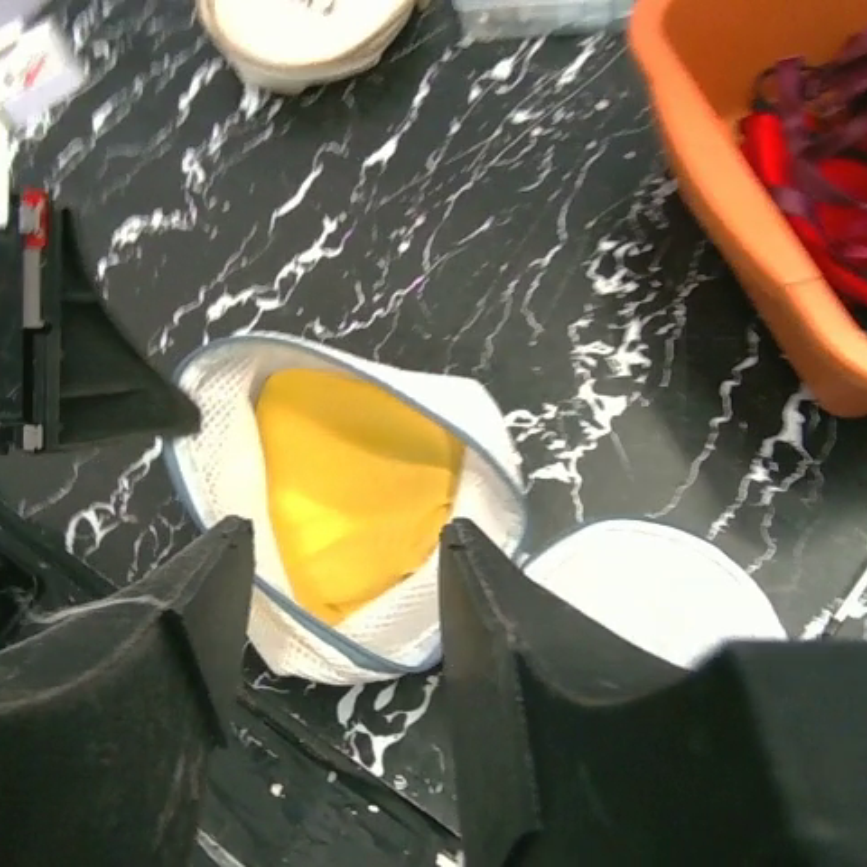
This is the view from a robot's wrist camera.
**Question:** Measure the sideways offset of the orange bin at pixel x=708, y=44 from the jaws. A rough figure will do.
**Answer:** Roughly 20 centimetres to the right.

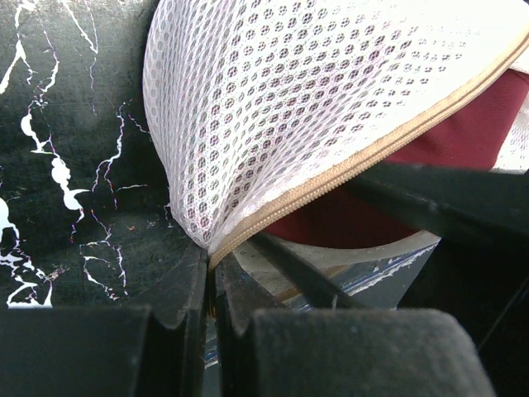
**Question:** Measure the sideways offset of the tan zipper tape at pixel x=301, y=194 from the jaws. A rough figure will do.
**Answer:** Roughly 3 centimetres to the right.

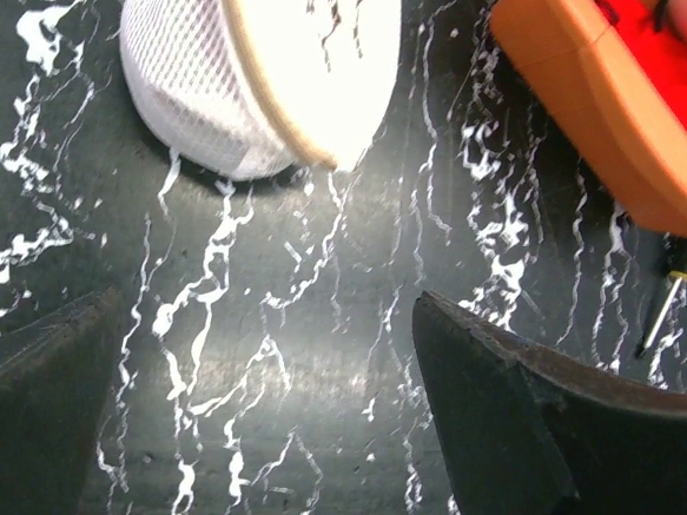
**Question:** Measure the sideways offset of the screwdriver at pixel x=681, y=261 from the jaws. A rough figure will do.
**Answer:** Roughly 33 centimetres to the right.

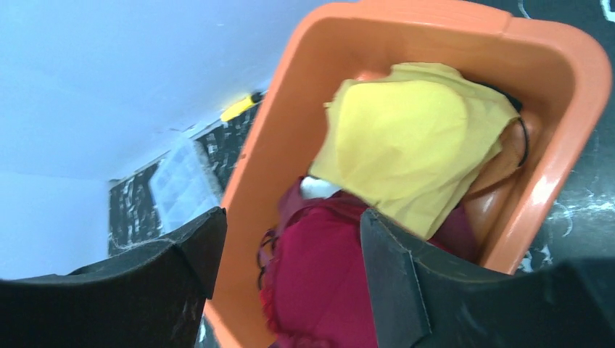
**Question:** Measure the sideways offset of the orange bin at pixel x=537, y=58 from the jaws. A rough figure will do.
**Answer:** Roughly 17 centimetres to the right.

